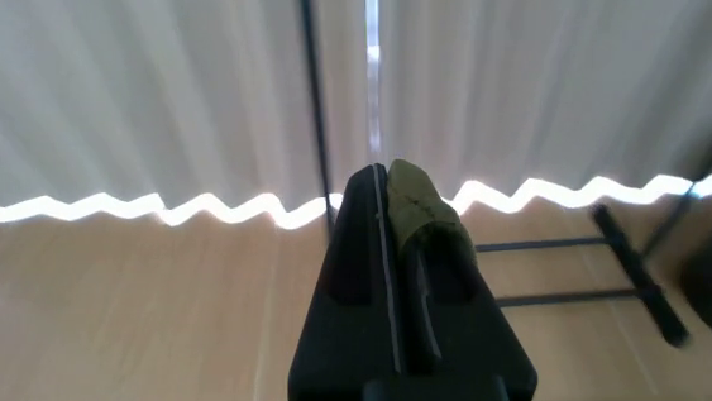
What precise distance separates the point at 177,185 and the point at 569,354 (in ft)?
3.489

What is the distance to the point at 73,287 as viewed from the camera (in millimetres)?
1057

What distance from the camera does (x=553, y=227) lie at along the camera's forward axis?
111.4 centimetres

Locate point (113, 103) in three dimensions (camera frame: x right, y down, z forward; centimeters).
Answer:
(-55.6, -22.4, 93.0)

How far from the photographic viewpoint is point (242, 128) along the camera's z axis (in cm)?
100.4

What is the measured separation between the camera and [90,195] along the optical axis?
46.45 inches

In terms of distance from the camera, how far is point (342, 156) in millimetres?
1070

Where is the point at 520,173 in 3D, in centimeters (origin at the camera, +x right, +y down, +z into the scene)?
(44.2, -7.4, 110.1)

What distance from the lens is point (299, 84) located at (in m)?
0.916

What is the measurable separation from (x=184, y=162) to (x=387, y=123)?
22.10 inches

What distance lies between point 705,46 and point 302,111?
88.2cm

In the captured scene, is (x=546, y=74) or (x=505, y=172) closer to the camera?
(x=546, y=74)

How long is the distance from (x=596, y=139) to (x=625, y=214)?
25.2 cm

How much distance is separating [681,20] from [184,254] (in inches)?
49.75

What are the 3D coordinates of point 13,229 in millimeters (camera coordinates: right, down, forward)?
(-1017, 87, 1204)

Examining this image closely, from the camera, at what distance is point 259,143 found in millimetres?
1046

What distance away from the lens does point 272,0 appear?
76.2cm

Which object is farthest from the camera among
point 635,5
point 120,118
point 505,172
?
point 505,172

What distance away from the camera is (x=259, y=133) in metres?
1.016

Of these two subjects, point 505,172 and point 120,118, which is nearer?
point 120,118

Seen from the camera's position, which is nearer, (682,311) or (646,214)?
(682,311)

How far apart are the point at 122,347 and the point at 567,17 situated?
1.194 m

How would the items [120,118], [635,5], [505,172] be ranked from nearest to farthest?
[635,5] < [120,118] < [505,172]
